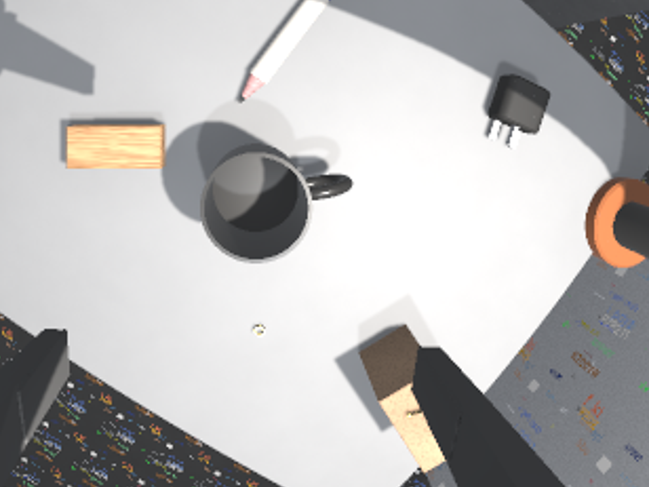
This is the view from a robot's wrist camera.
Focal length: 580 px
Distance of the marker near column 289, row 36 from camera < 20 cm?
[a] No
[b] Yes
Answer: [a]
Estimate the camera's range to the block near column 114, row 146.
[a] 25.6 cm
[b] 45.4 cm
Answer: [b]
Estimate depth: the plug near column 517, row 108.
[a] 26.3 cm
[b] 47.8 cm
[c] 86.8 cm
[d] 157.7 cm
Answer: [b]
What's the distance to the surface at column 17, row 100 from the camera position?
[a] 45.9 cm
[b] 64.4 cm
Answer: [a]
